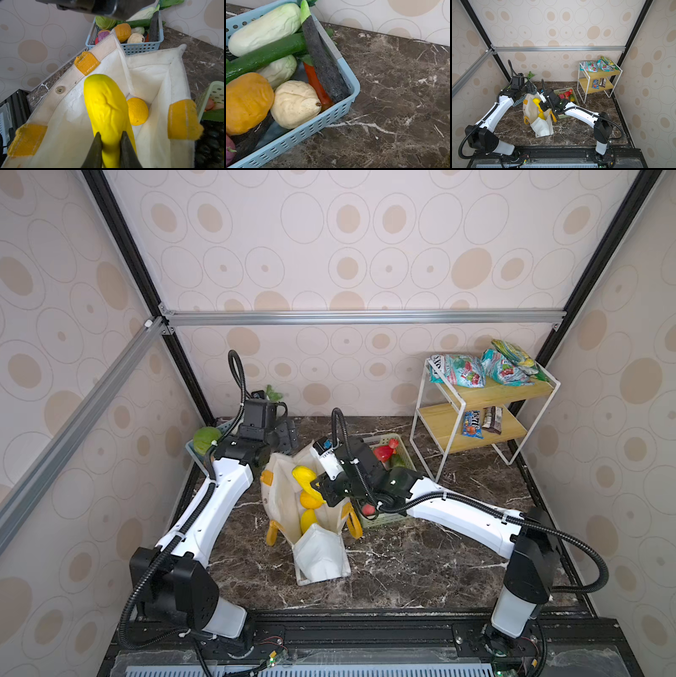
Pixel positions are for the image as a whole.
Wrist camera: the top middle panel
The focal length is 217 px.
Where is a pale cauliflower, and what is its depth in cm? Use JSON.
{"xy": [294, 103], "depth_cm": 30.8}
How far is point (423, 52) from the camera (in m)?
0.473
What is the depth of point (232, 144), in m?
0.274
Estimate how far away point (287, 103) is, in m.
0.310
